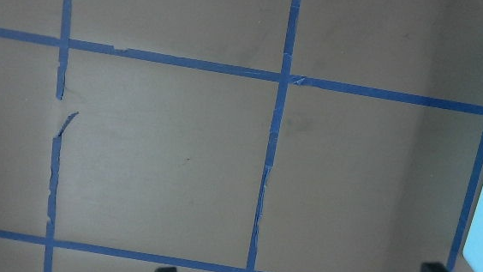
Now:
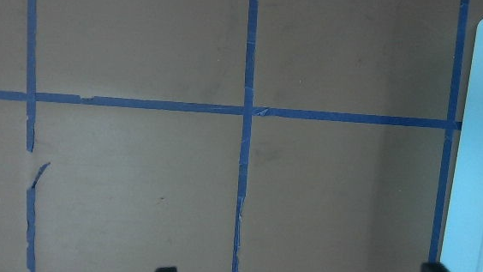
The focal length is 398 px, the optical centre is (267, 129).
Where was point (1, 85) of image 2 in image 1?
[34, 28]
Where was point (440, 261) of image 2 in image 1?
[463, 251]
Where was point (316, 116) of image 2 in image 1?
[354, 90]
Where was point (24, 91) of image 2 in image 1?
[57, 36]
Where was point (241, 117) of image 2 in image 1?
[276, 84]
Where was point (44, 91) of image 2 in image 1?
[77, 38]
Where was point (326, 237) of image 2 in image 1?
[350, 215]
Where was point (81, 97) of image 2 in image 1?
[115, 48]
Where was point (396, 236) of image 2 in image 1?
[422, 221]
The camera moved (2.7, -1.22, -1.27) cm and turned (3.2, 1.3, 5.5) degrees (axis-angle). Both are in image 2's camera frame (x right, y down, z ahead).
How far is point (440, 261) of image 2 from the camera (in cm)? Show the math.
In image 1: (463, 251)
Lens distortion: small
Without the rotation = (463, 251) rotated by (-3.2, -1.3, -5.5) degrees = (467, 255)
Parallax in x = 467 - 440 = 27 px
Pixels from centre = 467 - 267 = 200 px
Depth = (focal length * move right - pixels from centre * move ahead) / parallax = (398 * 2.7 - 200 * (-1.27)) / 27 = (1074.6 - (-254)) / 27 = 1328.6 / 27 = 49.2 cm
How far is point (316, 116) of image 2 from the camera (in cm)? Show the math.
In image 1: (354, 90)
Lens distortion: small
Without the rotation = (354, 90) rotated by (-3.2, -1.3, -5.5) degrees = (341, 105)
Parallax in x = 341 - 316 = 25 px
Pixels from centre = 341 - 267 = 74 px
Depth = (focal length * move right - pixels from centre * move ahead) / parallax = (398 * 2.7 - 74 * (-1.27)) / 25 = (1074.6 - (-93.98)) / 25 = 1168.58 / 25 = 46.7 cm
